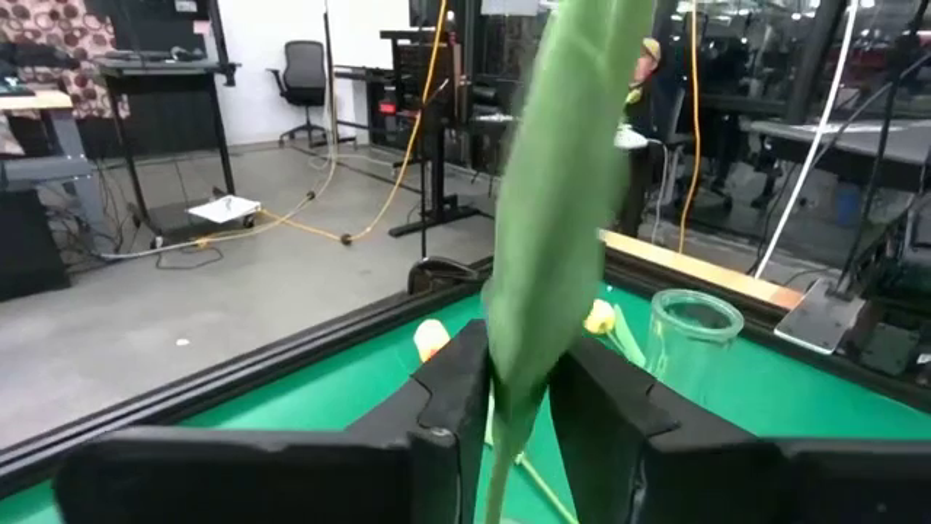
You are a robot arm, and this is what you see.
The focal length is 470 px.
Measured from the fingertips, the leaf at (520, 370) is 2.8 cm away.
